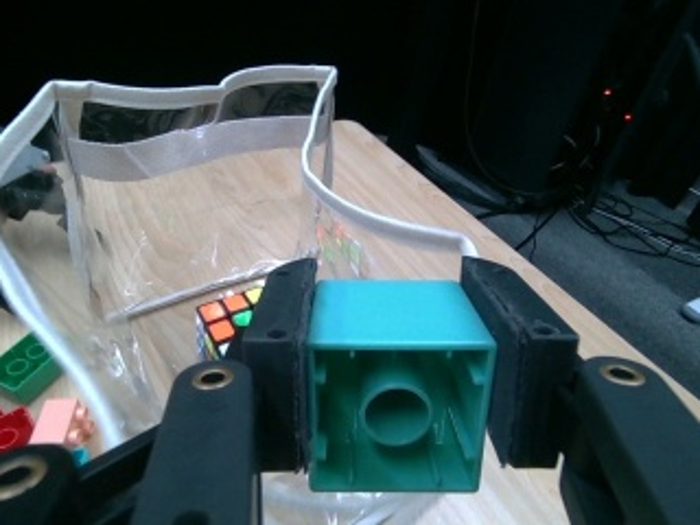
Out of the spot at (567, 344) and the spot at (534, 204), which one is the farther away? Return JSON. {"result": "spot at (534, 204)"}
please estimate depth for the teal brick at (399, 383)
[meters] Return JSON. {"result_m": 0.086}
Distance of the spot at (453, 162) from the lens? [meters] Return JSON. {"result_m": 1.863}
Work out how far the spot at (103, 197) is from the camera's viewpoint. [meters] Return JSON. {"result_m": 0.517}
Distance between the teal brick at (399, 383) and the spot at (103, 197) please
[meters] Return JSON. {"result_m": 0.522}
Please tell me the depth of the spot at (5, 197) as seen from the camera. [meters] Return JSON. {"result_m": 0.396}
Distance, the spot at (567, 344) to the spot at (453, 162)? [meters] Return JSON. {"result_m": 1.872}
